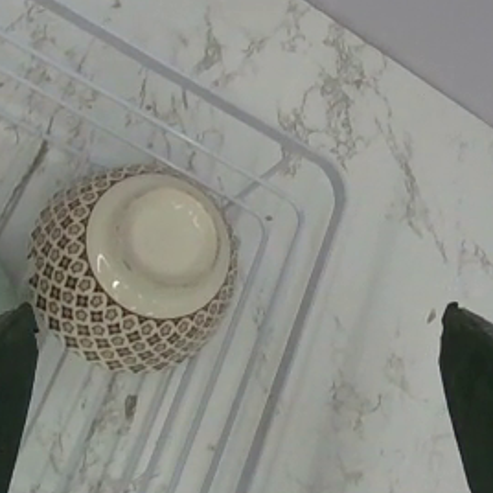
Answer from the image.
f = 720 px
Would you mind estimating how wide the brown patterned bowl at (131,276) is?
Answer: 105 mm.
